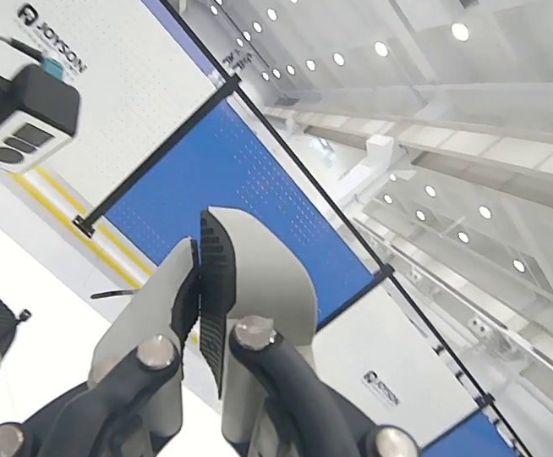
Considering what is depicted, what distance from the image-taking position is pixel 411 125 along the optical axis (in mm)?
5861

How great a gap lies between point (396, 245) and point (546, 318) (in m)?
2.060

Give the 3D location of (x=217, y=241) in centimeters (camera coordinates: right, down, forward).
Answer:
(-1.6, 0.4, 10.7)

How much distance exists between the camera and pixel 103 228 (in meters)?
1.753

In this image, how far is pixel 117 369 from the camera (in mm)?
75

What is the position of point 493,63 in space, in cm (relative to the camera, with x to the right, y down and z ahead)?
(225.1, -170.8, 452.9)

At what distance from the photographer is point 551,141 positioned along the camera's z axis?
4348 millimetres

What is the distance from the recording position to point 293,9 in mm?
6306

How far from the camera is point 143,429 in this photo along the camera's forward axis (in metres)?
0.074

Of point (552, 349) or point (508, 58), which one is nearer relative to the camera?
point (508, 58)

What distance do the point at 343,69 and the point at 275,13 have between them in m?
1.432

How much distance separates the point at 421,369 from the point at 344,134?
177.57 inches

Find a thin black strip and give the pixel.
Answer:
(118, 293)

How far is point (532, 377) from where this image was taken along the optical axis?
4.995 meters

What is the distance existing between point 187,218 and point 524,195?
4.282 meters

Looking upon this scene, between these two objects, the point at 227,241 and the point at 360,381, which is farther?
the point at 360,381

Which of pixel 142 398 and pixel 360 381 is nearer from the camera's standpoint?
pixel 142 398

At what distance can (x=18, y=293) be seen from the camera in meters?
0.451
